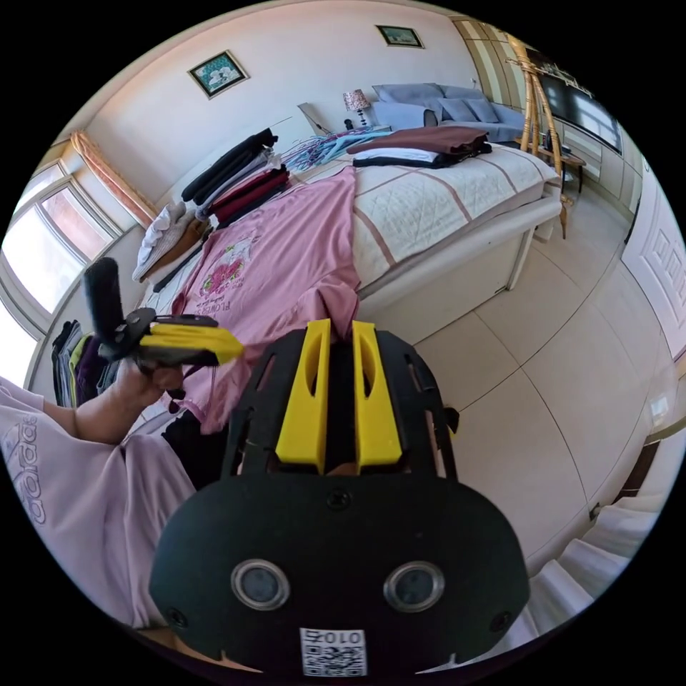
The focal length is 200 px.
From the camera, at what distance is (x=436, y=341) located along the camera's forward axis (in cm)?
67.3

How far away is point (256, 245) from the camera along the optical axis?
1.137ft

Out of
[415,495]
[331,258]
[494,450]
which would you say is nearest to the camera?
[415,495]

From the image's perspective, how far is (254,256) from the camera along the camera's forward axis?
328mm

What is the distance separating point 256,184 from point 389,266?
0.577m

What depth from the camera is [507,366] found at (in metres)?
0.544

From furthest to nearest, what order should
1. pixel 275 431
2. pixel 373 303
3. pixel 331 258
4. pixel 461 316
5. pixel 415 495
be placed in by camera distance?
pixel 461 316, pixel 373 303, pixel 331 258, pixel 275 431, pixel 415 495

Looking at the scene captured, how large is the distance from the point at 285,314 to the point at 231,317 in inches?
4.45

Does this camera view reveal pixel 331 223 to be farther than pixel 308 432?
Yes

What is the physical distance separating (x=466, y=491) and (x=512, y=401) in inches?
27.29

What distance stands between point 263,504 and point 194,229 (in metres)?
0.944

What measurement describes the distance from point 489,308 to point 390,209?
62.3 cm

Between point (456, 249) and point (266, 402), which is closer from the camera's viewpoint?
point (266, 402)

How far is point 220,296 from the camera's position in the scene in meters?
0.320

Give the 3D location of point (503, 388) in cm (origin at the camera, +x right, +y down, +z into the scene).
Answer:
(52.6, 12.2, 52.4)

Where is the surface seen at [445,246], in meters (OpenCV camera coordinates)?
(0.179, -0.181, 0.293)

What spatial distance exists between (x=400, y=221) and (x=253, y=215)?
43.6 centimetres

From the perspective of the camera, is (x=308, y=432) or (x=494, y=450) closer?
(x=308, y=432)

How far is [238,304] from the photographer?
0.296m

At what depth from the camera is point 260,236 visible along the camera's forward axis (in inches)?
14.06

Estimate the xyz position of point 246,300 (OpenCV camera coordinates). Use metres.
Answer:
(-0.153, -0.080, 0.293)

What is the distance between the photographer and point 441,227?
0.269 meters

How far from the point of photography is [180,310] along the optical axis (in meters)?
0.374
